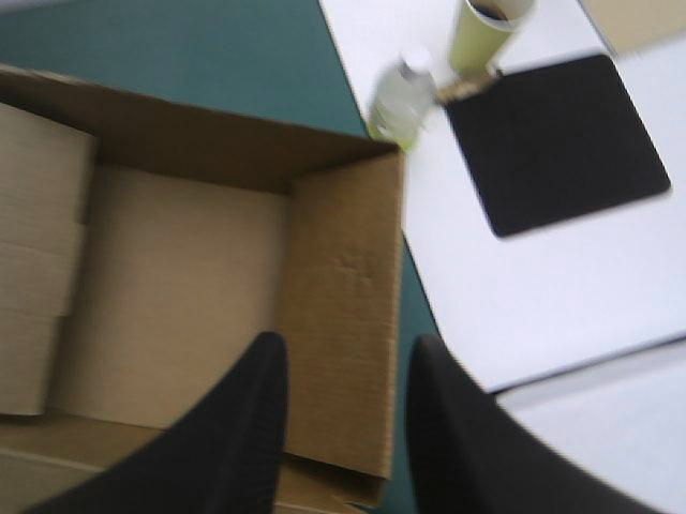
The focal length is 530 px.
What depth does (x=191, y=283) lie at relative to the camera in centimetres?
40.1

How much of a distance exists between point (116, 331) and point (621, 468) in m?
0.392

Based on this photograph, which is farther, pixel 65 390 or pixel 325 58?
pixel 325 58

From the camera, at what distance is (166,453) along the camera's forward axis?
72mm

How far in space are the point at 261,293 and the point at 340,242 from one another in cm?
9.1

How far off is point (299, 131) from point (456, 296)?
211 millimetres

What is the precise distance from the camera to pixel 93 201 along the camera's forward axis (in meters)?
0.414

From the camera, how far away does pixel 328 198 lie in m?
0.373

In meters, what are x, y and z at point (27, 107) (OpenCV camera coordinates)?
(-0.199, -0.079, 0.338)

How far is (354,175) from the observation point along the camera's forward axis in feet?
1.175

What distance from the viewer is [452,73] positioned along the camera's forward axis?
52.7 centimetres

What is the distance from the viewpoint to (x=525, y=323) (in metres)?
0.451

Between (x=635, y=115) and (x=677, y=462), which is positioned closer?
(x=677, y=462)

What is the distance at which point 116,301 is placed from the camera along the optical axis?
39.3 cm

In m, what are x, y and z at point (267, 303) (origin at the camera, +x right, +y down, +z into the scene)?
(-0.057, 0.054, 0.402)

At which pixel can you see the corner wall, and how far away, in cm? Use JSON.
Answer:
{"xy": [343, 290], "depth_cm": 33.5}

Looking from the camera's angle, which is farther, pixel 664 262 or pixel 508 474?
pixel 664 262

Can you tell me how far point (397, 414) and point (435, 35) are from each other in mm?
364
